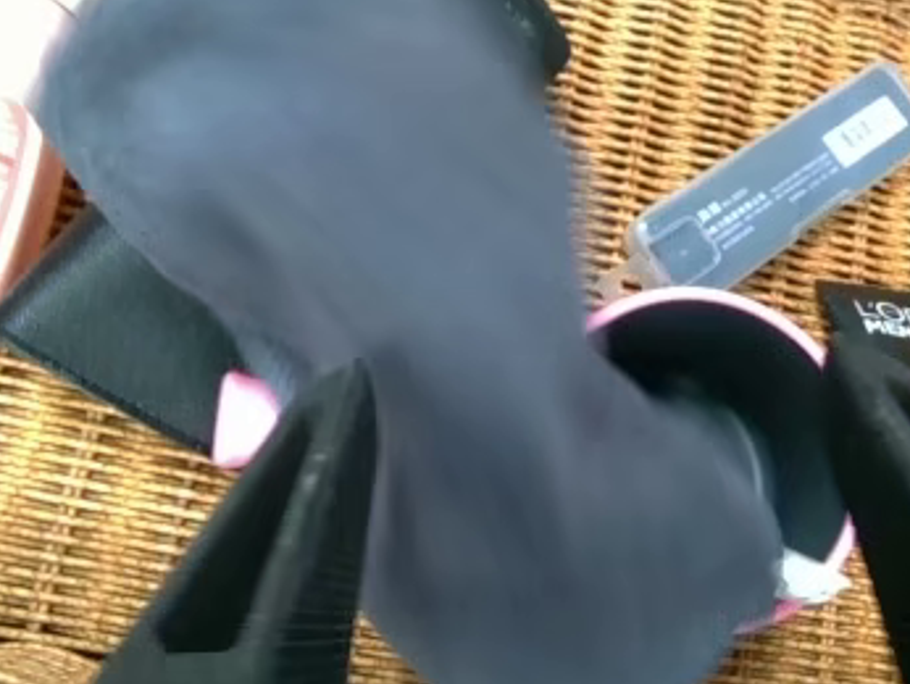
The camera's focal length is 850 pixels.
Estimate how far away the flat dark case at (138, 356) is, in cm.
20.4
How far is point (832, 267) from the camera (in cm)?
29.8
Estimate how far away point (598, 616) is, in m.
0.17
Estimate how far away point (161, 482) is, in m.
0.24
